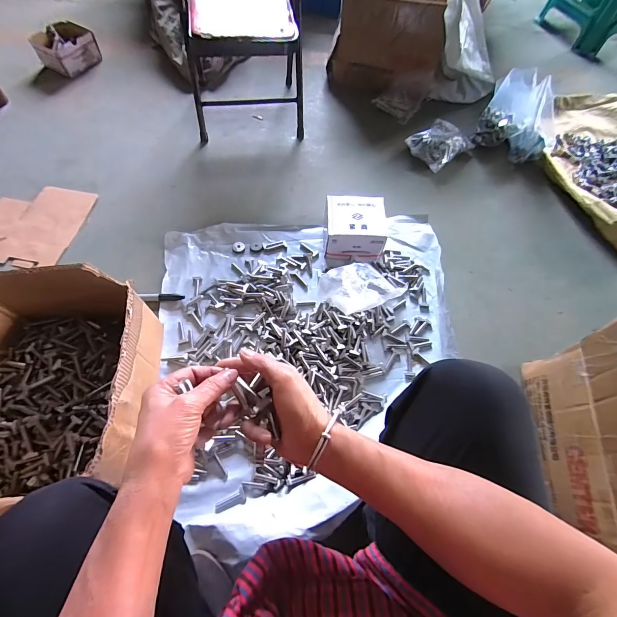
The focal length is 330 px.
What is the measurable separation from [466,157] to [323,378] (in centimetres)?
87.7

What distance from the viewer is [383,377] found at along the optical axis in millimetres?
712

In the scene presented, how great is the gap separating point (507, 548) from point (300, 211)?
847mm

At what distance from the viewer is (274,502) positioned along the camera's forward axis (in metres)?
0.574

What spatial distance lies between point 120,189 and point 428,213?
872mm

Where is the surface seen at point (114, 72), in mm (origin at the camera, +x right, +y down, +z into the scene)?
(-722, -875, 1236)

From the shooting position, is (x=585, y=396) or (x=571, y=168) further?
(x=571, y=168)

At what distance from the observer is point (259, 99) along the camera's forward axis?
1.172m

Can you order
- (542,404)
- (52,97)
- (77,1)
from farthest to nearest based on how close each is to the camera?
(77,1) > (52,97) > (542,404)

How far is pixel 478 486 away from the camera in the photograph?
10.56 inches

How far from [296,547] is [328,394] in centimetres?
36.8

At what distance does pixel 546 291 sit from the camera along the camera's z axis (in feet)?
2.749

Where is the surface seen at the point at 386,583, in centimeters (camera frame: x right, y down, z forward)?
(7.5, 26.5, 32.1)

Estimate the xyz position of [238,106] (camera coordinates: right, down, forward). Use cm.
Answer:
(-23.9, -68.8, 113.6)

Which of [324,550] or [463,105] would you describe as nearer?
[324,550]

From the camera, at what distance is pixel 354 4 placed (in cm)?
103.9

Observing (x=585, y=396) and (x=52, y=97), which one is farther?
(x=52, y=97)

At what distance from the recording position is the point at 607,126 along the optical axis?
3.764 feet

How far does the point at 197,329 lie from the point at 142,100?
0.928 metres

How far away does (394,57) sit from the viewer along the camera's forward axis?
111.7cm

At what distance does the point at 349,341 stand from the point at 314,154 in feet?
2.133

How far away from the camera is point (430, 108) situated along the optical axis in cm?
120.6

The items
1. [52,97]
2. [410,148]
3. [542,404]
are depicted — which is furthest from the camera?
[52,97]
